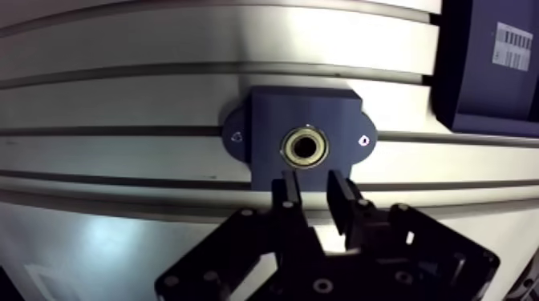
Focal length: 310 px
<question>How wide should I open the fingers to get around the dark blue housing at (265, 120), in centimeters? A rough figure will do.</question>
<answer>7</answer>
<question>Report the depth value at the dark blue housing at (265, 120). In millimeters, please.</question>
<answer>204</answer>
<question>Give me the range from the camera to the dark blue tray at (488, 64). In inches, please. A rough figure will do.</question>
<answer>8</answer>
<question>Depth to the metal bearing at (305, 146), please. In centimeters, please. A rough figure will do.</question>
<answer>21</answer>
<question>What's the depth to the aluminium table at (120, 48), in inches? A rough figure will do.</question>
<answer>8</answer>
